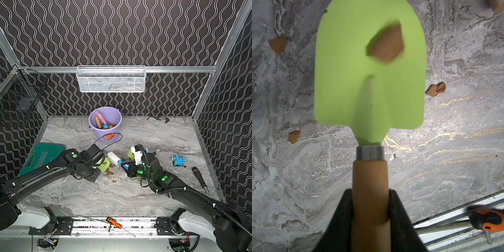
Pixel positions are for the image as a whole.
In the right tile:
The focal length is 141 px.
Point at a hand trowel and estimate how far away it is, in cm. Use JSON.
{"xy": [368, 87], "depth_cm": 9.2}
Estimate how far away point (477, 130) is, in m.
0.20
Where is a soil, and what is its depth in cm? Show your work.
Pixel: (386, 44)
Edge pixels: (372, 57), (401, 33)
Size in the image = √((401 − 372)² + (57 − 33)²) = 38 px
Real size ≈ 2.4 cm
Distance from the camera = focal length × real size / size in the image = 141 × 2.4 / 38 = 8.9 cm
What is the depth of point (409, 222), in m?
0.06
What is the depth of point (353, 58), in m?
0.09
